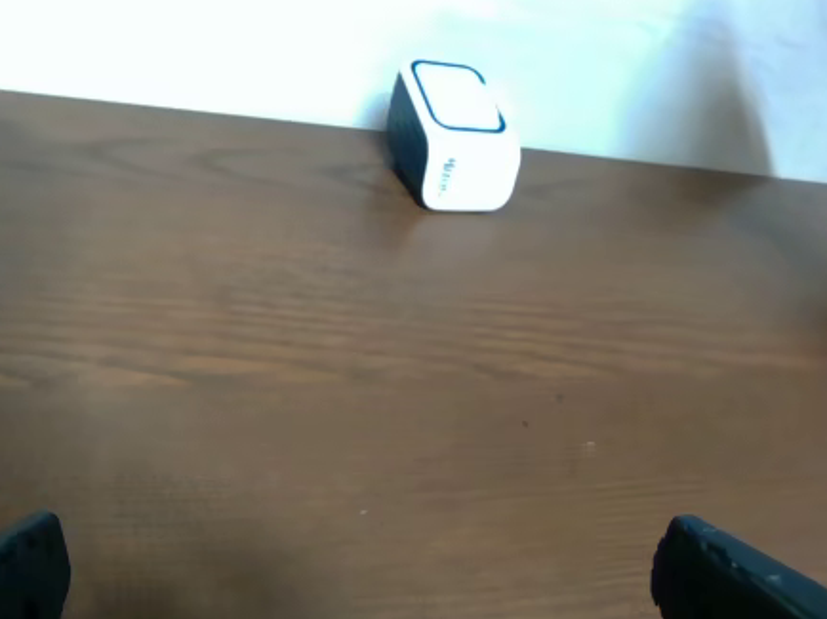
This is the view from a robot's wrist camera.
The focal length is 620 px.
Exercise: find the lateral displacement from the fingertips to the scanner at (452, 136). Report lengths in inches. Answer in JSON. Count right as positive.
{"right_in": 2.9}
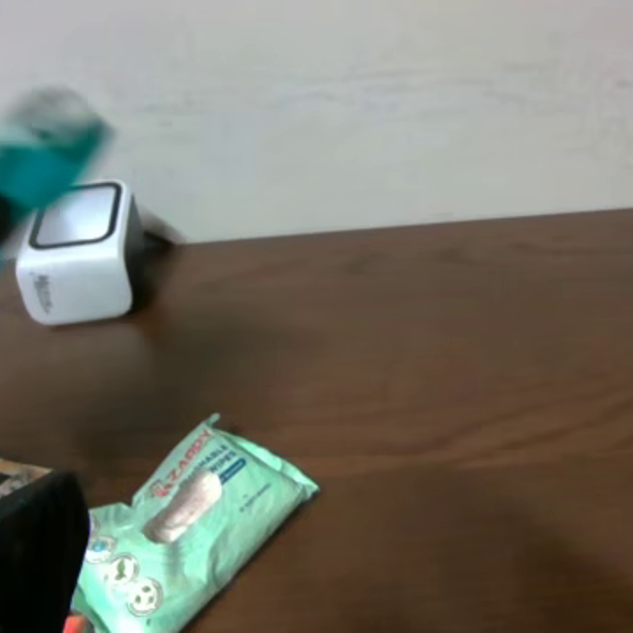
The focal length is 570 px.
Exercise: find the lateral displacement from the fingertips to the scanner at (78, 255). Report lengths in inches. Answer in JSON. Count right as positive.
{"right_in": -9.1}
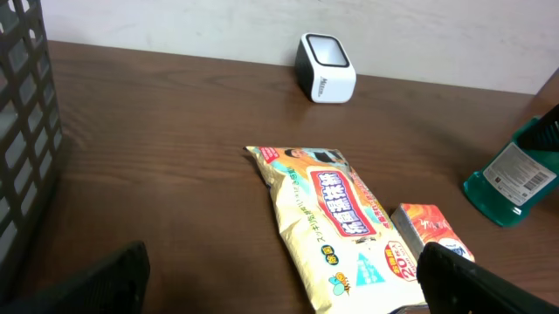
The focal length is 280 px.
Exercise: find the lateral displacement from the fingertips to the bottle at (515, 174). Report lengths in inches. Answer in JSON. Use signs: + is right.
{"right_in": 11.0}
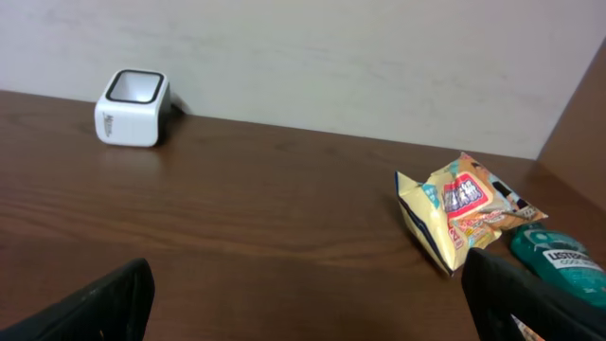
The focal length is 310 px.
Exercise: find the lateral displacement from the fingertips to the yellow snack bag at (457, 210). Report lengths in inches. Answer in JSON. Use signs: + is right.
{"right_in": 7.8}
